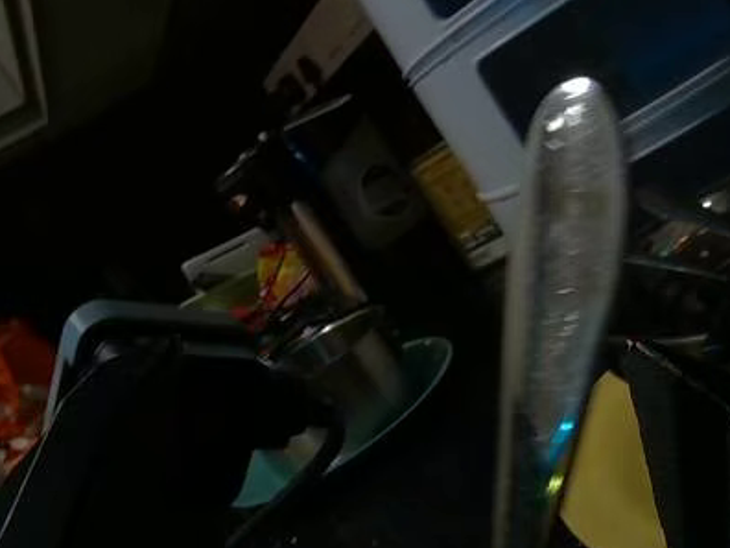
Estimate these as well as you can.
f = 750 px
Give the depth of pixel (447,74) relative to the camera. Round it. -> Approximately 0.47 meters.
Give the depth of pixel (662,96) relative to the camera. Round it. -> Approximately 0.42 meters.
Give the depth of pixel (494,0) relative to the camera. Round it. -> Approximately 0.43 meters.
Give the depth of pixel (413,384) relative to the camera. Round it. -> Approximately 0.58 meters.
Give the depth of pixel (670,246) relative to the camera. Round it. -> Approximately 0.33 meters.
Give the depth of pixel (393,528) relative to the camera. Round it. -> Approximately 0.41 meters.
